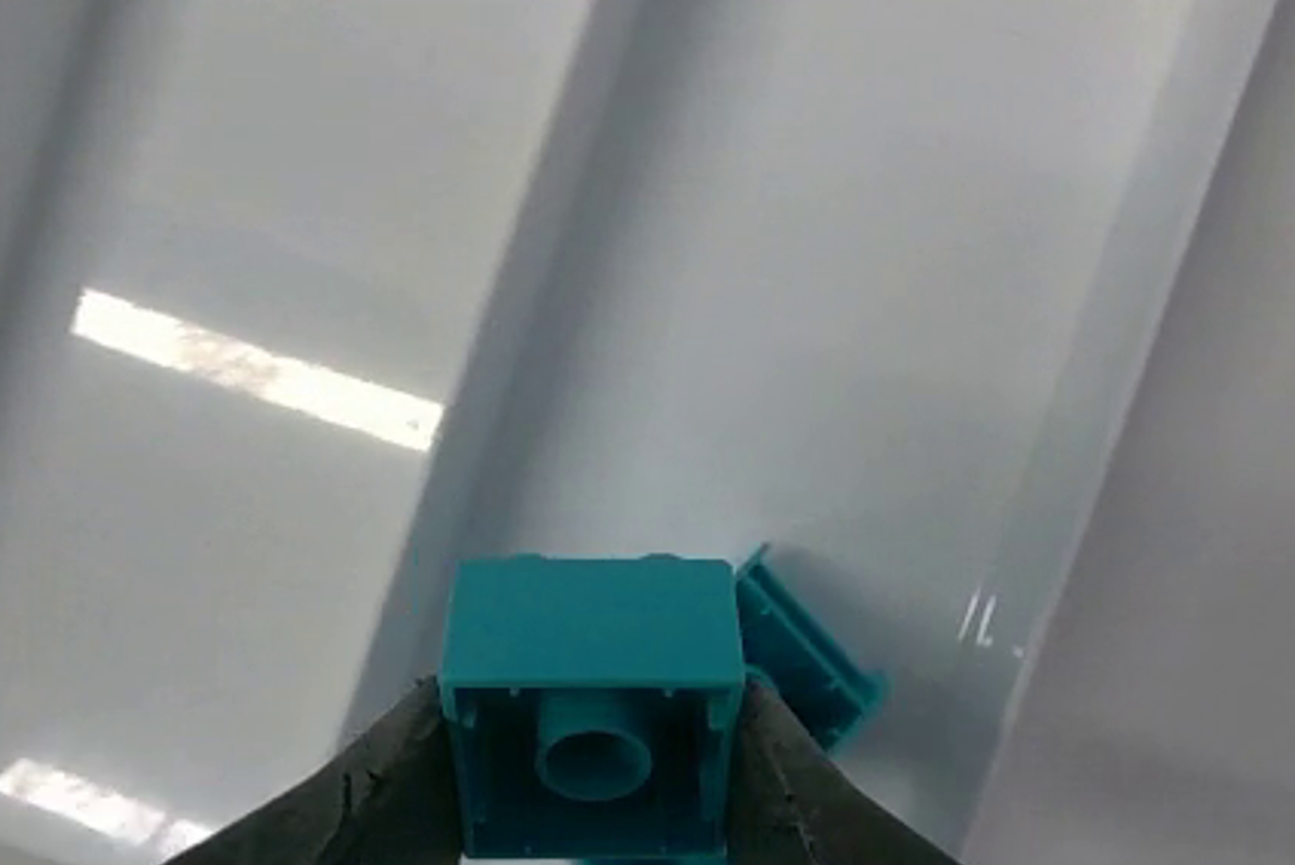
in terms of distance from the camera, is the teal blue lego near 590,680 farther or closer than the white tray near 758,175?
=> Closer
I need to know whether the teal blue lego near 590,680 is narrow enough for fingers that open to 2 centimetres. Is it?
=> No
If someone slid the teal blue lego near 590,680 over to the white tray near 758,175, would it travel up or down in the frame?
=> Up
